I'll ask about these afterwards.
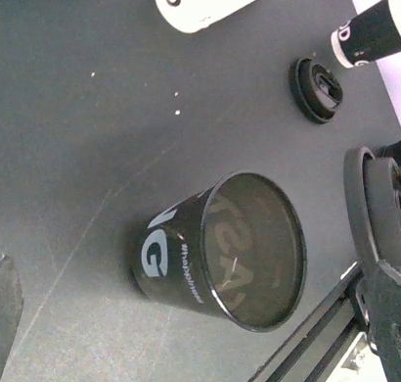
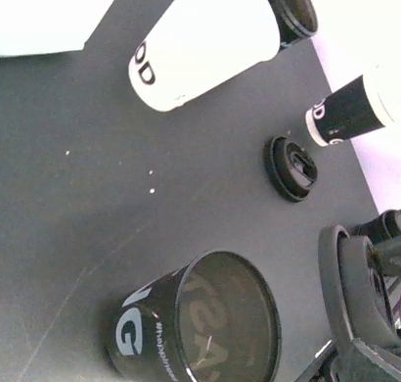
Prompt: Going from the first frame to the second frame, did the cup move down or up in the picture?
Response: Down.

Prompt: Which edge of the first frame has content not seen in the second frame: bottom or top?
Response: Bottom.

